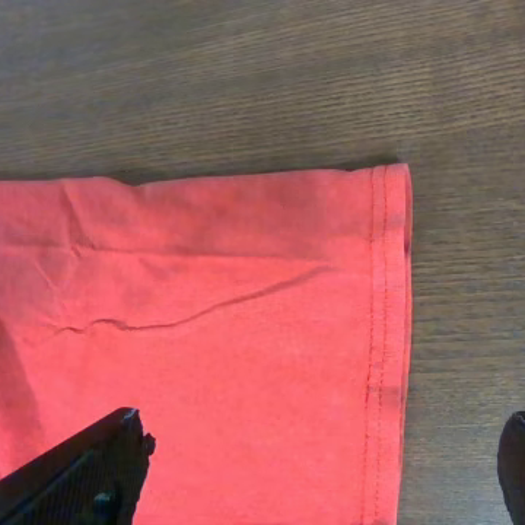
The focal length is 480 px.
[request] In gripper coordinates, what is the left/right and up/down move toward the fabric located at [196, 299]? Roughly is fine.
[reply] Left by 60 mm, down by 37 mm.
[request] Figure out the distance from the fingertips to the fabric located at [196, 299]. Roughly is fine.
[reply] Roughly 141 mm.
